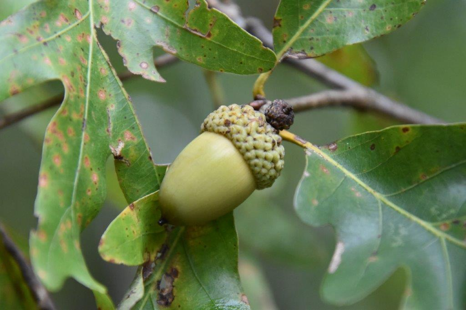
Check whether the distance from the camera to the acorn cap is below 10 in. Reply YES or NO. YES.
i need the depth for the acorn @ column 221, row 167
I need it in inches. Approx. 5.0 in.
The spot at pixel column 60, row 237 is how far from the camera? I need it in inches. Approx. 4.5 in.
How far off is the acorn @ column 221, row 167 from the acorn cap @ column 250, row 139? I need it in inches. Approx. 0.3 in.
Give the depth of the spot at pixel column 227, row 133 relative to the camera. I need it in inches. Approx. 5.1 in.
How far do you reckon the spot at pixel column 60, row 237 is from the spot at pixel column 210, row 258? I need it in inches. Approx. 1.2 in.
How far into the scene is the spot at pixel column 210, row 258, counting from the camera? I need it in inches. Approx. 5.2 in.
